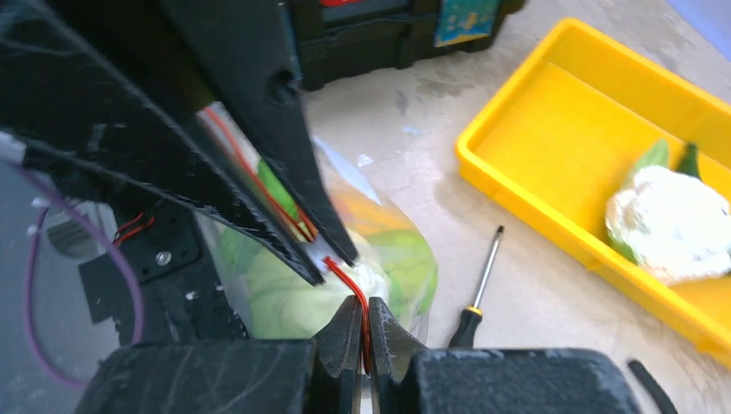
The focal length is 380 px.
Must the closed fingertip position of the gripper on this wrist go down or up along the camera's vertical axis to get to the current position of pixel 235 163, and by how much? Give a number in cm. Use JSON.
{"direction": "up", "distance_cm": 4.9}

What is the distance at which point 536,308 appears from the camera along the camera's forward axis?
1.260 ft

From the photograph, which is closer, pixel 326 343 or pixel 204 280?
pixel 326 343

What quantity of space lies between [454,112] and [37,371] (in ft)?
1.673

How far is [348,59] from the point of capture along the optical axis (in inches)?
17.18

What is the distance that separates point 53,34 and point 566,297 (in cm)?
43.3

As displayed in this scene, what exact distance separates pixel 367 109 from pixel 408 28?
0.109m

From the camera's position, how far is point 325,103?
465 mm

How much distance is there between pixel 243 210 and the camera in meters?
0.104

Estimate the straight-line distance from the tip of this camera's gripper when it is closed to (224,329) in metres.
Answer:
0.275

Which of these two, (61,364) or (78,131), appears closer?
(78,131)

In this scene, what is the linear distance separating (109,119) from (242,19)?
0.102 ft

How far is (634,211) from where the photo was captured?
0.356m

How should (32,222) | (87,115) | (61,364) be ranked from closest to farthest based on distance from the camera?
(87,115), (61,364), (32,222)

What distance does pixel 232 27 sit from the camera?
0.229 ft

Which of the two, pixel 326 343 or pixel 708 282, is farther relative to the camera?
pixel 708 282

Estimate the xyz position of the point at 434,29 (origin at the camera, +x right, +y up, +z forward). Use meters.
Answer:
(0.067, 0.194, 0.397)

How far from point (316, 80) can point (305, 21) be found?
0.352ft

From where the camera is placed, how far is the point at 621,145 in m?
0.453

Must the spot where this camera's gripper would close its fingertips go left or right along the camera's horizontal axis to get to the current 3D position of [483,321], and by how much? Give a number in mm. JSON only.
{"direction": "right", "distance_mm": 115}

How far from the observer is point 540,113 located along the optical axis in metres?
0.466

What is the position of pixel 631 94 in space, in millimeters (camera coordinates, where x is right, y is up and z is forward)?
(319, 144, 455)

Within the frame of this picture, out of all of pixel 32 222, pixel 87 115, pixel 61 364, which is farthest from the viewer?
pixel 32 222

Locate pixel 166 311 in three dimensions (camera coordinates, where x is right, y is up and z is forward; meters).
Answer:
(-0.203, -0.099, 0.368)

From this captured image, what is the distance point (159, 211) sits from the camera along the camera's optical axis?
1.312 ft

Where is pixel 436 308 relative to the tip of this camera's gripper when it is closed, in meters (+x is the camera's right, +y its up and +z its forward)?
(0.068, -0.063, 0.235)

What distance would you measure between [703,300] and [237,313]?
48.1cm
